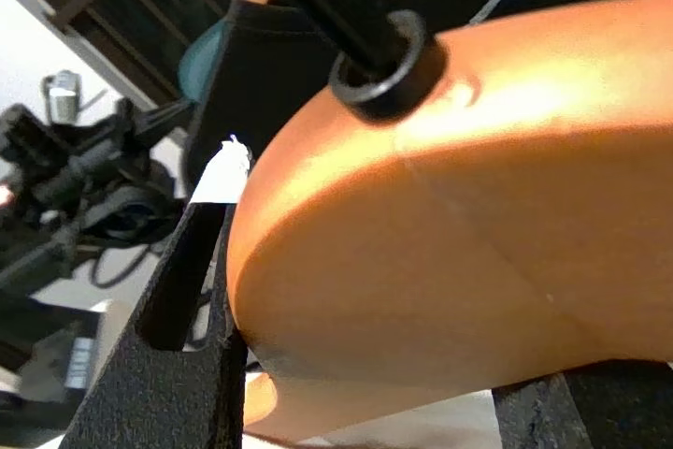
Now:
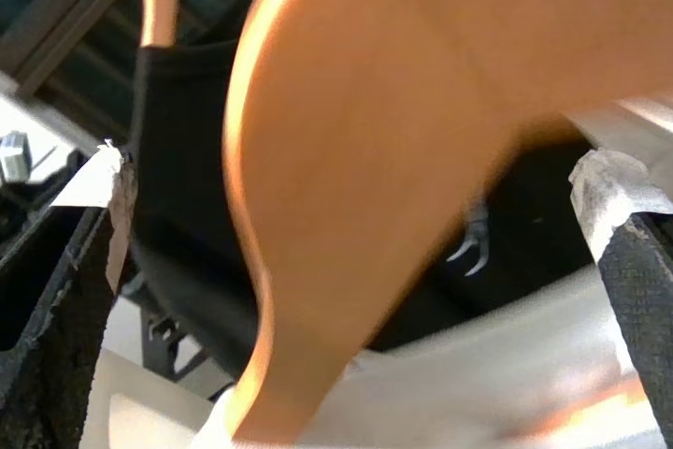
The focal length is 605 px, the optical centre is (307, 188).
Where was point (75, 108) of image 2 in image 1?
[111, 41]
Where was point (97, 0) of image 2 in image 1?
out of view
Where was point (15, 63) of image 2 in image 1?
out of view
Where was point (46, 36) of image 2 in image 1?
out of view
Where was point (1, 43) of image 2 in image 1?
out of view
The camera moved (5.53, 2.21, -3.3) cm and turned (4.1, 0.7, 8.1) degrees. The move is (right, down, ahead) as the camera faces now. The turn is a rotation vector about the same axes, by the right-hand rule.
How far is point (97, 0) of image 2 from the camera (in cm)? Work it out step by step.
In image 1: out of view, so can't triangulate
Depth by eye ≈ 160.4 cm
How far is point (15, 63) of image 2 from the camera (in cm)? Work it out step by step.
In image 1: out of view, so can't triangulate
Depth by eye ≈ 162.7 cm
